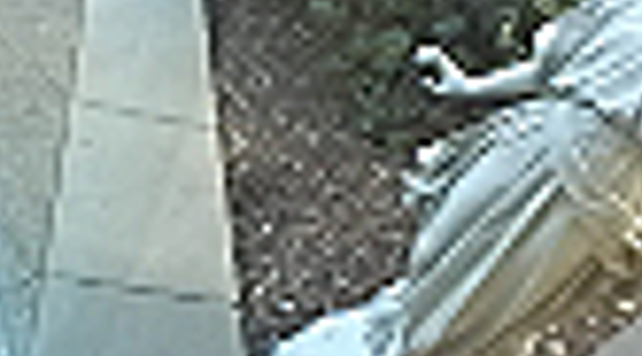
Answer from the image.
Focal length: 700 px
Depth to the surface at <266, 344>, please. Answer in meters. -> about 1.65 meters
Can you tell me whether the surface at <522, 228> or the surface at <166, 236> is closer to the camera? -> the surface at <522, 228>
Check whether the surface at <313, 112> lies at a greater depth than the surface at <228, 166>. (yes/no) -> yes
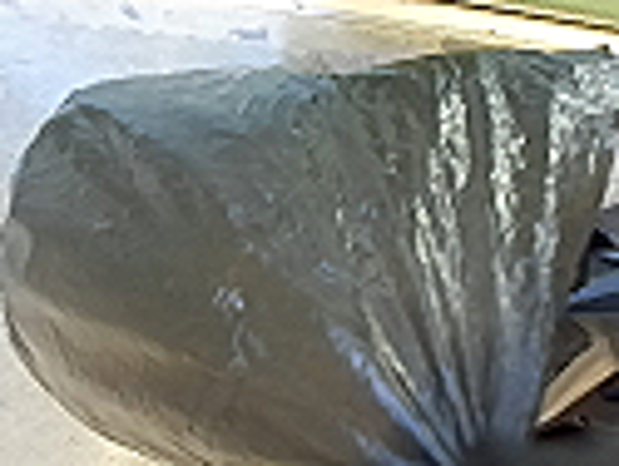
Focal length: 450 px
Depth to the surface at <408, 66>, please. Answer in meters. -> about 0.16 meters
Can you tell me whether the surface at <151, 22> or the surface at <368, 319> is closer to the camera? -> the surface at <368, 319>
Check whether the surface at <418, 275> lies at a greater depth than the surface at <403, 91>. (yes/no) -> no
